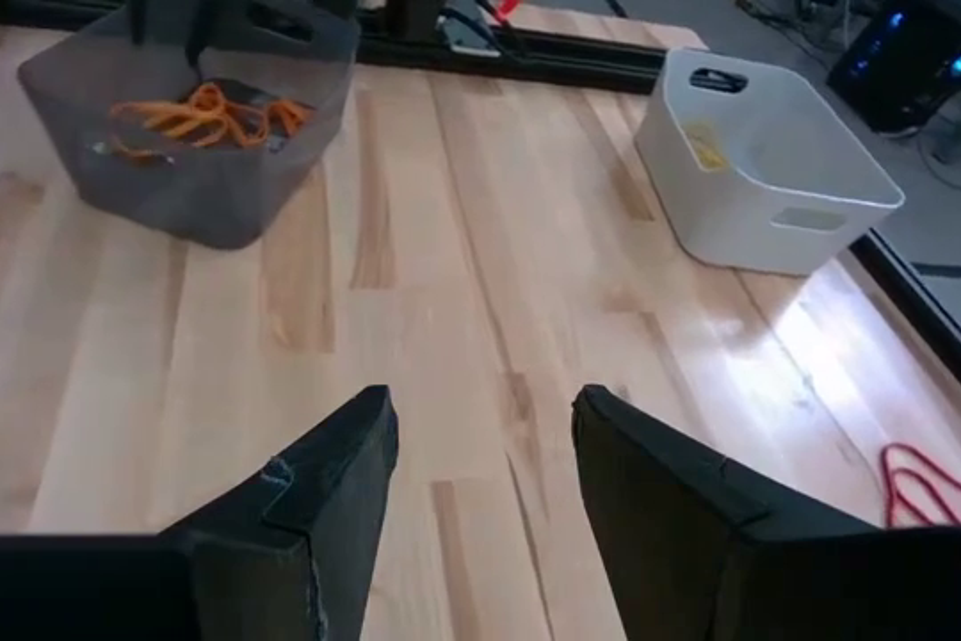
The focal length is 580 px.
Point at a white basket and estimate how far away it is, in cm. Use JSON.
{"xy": [759, 214], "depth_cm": 40.3}
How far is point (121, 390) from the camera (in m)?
0.290
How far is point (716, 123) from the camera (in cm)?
55.0
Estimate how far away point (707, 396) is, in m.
0.364
